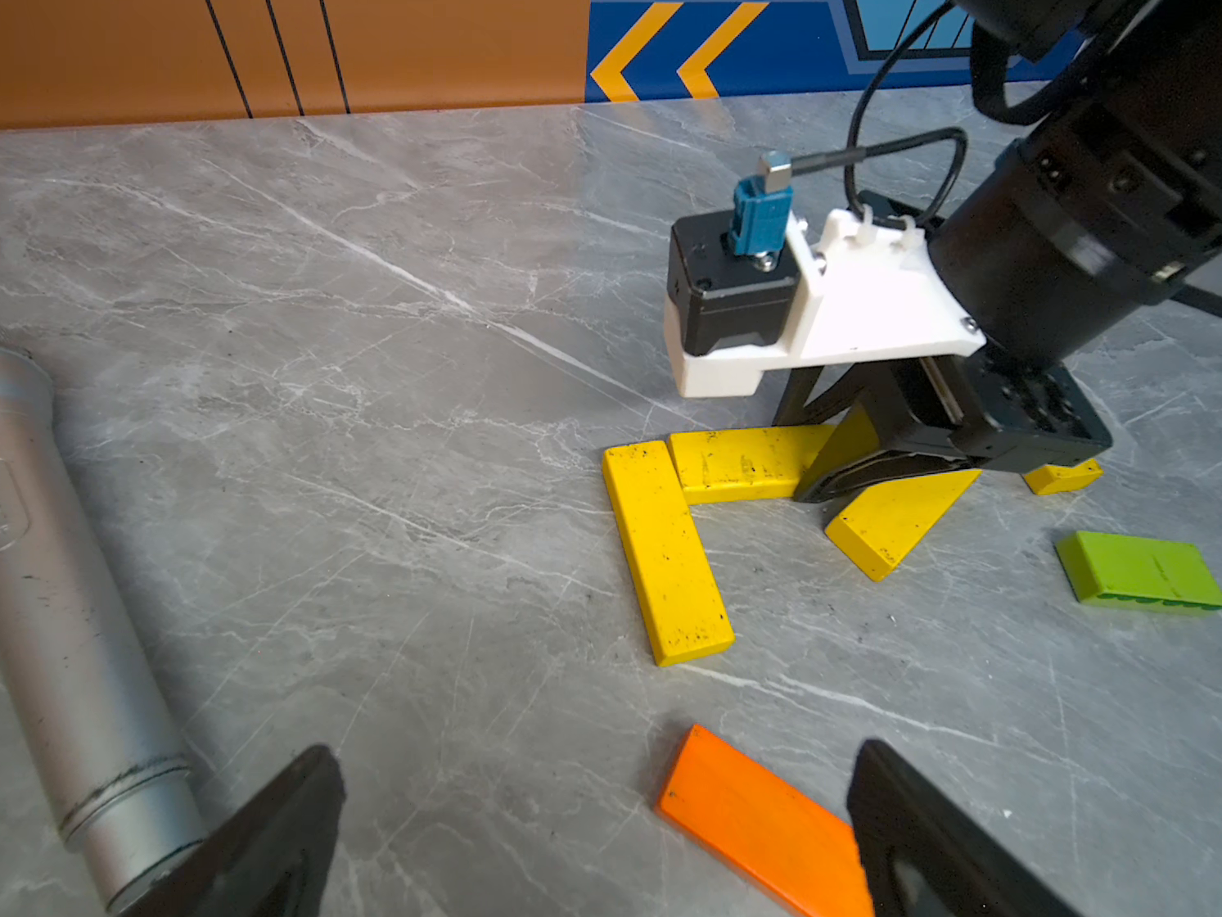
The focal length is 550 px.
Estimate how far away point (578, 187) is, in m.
0.394
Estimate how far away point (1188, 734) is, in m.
0.221
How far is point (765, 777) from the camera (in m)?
0.186
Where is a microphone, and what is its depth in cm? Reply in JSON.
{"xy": [24, 573], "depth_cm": 17.9}
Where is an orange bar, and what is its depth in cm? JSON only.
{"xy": [756, 828], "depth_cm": 17.7}
